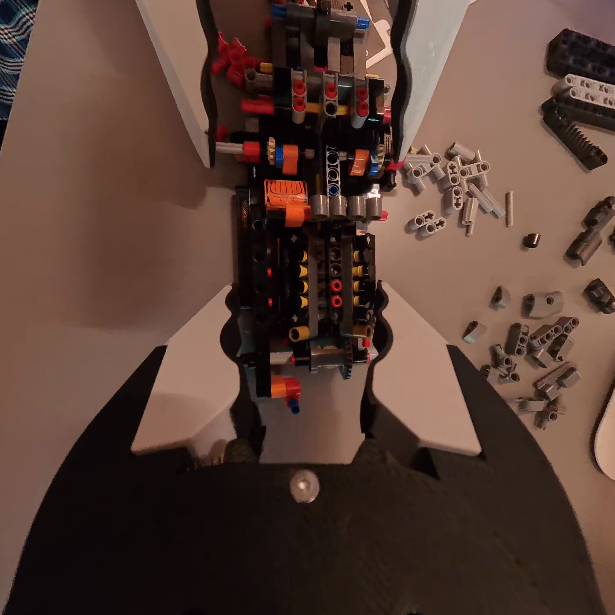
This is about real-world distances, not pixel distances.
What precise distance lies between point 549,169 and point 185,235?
25.8 centimetres

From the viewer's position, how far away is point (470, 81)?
177 mm

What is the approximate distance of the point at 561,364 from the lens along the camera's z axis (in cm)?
19.4

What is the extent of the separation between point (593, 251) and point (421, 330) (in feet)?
0.650

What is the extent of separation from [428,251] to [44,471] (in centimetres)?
26.5

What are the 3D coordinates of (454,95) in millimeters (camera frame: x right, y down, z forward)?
(100, -145, 176)

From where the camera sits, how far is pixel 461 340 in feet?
0.594

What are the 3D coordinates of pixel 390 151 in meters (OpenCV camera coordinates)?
(0.046, -0.088, 0.145)

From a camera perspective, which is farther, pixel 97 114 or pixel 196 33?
pixel 97 114

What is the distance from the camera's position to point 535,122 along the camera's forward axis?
0.186 metres

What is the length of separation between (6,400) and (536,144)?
0.372 metres

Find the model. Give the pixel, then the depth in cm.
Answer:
[319, 266], 14.0 cm

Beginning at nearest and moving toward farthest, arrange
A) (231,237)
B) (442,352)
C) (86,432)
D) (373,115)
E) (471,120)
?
(86,432) → (442,352) → (373,115) → (231,237) → (471,120)

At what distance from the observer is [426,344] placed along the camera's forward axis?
9.0 centimetres

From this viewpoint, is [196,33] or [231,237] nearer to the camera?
[196,33]

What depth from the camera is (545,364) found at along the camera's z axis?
18.3cm

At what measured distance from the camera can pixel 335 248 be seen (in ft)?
0.454

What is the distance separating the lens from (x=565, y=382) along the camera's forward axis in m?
0.186
